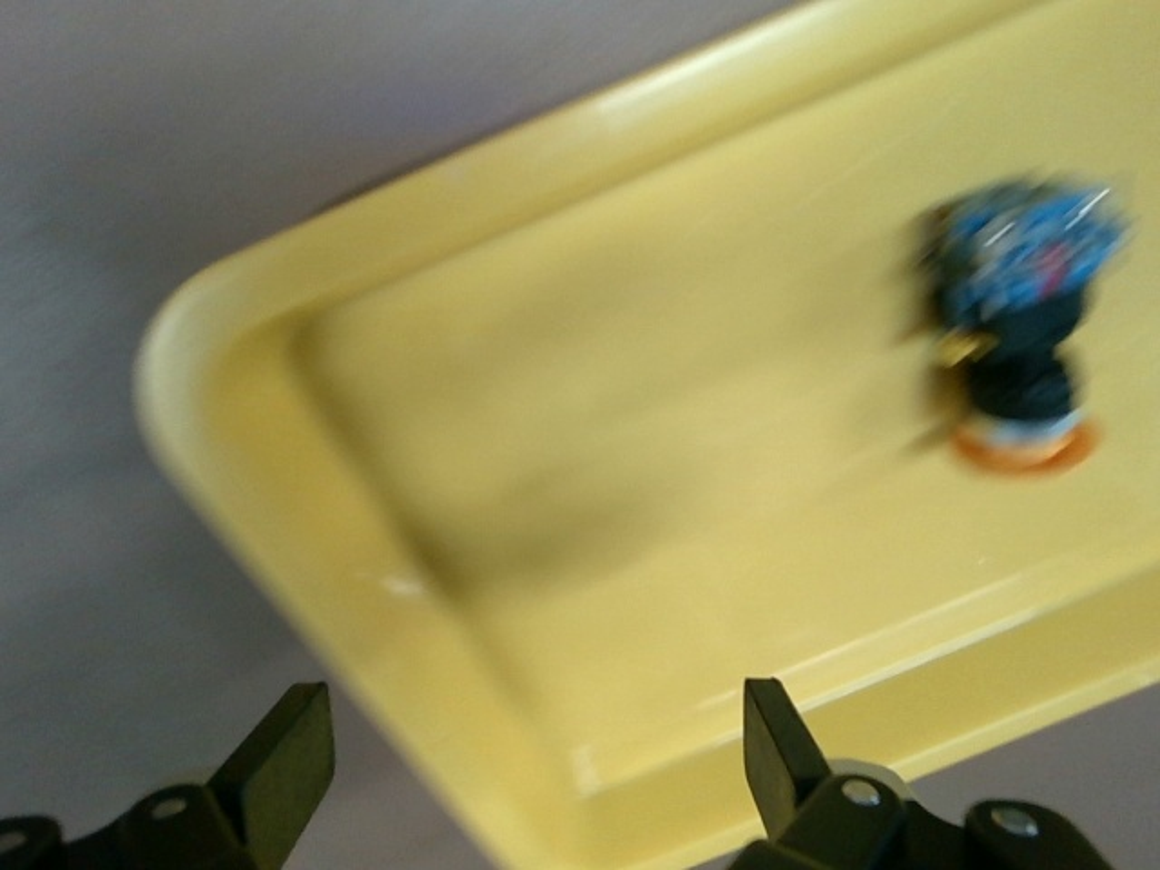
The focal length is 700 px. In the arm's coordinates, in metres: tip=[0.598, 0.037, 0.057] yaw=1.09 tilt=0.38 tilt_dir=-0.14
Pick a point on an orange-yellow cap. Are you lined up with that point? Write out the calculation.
Orange-yellow cap: pixel (1019, 345)
Spot straight below the gripper: (520, 543)
Gap right in the image ≈ 0.131 m
Gap up in the image ≈ 0.066 m
Image right, in the arm's axes = (cos(yaw), sin(yaw)) = (cos(1.09), sin(1.09)) = (0.462, 0.887)
Image up, in the arm's axes = (-sin(yaw), cos(yaw)) = (-0.887, 0.462)
Move = gap right × image right + gap up × image up = 0.131 × (0.462, 0.887) + 0.066 × (-0.887, 0.462) = (0.002, 0.147) m
Target = tip + move = (0.598, 0.037) + (0.002, 0.147) = (0.600, 0.184) m
Distance to move = √(0.002² + 0.147²) = 0.147 m
Lined up (within 0.02 m)? 0.147 ≥ 0.02, so no
